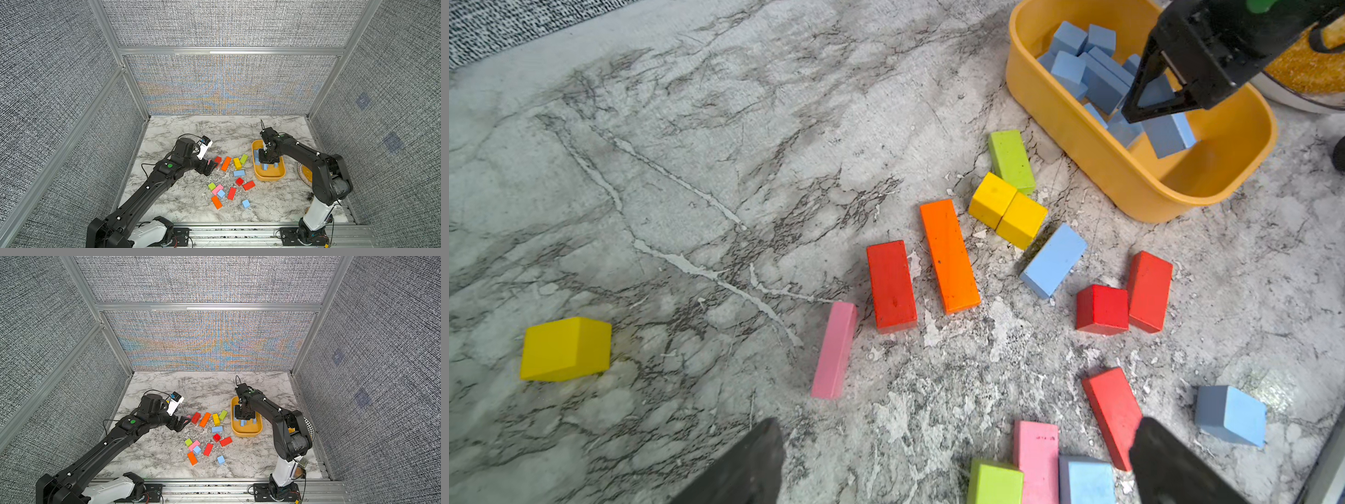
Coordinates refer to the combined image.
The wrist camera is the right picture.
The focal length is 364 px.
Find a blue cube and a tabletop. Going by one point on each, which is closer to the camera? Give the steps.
Blue cube: at (1088, 486), depth: about 22.9 cm
Tabletop: at (646, 180), depth: about 29.6 cm
Depths: 22.9 < 29.6
Answer: blue cube
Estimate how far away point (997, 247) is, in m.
0.31
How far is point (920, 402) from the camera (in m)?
0.26
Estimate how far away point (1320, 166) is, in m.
0.39
